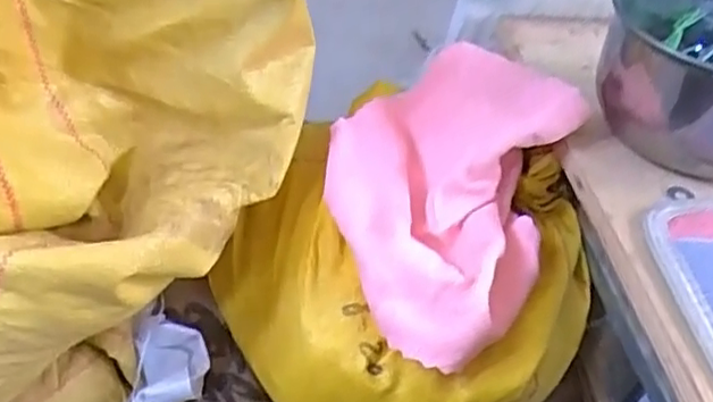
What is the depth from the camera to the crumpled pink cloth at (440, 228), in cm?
53.7
